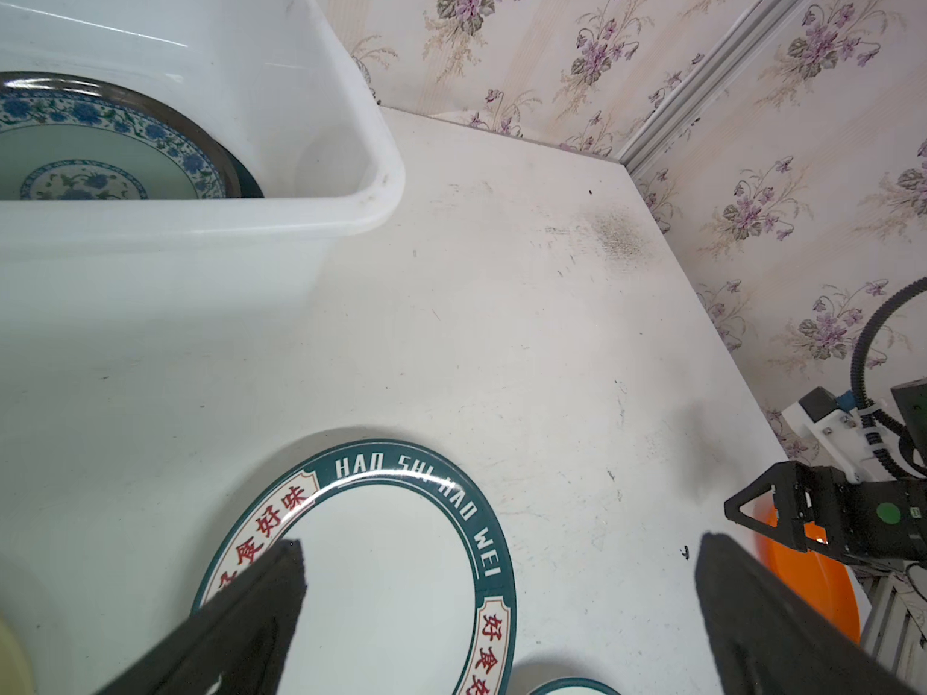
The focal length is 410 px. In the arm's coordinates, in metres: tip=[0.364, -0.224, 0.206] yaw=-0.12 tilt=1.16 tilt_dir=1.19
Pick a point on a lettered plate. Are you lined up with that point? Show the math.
Lettered plate: pixel (409, 606)
Going straight down, the gripper lands at: (337, 603)
Error right in the picture ≈ 0.043 m
Error up in the picture ≈ -0.001 m
Picture right, in the arm's axes = (cos(yaw), sin(yaw)) = (cos(-0.12), sin(-0.12)) = (0.993, -0.120)
Picture up, in the arm's axes = (-sin(yaw), cos(yaw)) = (0.120, 0.993)
Move = error right × picture right + error up × picture up = 0.043 × (0.993, -0.120) + (-0.001) × (0.120, 0.993) = (0.043, -0.006) m
Target = tip + move = (0.364, -0.224) + (0.043, -0.006) = (0.407, -0.230) m
Distance to move = √(0.043² + (-0.006)²) = 0.043 m
Lined up (within 0.02 m)? 0.043 ≥ 0.02, so no
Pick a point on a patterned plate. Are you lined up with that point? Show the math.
Patterned plate: pixel (35, 135)
Going straight down, the gripper lands at: (337, 603)
Error right in the picture ≈ -0.228 m
Error up in the picture ≈ 0.213 m
Picture right, in the arm's axes = (cos(yaw), sin(yaw)) = (cos(-0.12), sin(-0.12)) = (0.993, -0.120)
Picture up, in the arm's axes = (-sin(yaw), cos(yaw)) = (0.120, 0.993)
Move = error right × picture right + error up × picture up = -0.228 × (0.993, -0.120) + 0.213 × (0.120, 0.993) = (-0.201, 0.239) m
Target = tip + move = (0.364, -0.224) + (-0.201, 0.239) = (0.163, 0.015) m
Distance to move = √((-0.201)² + 0.239²) = 0.312 m
Lined up (within 0.02 m)? 0.312 ≥ 0.02, so no
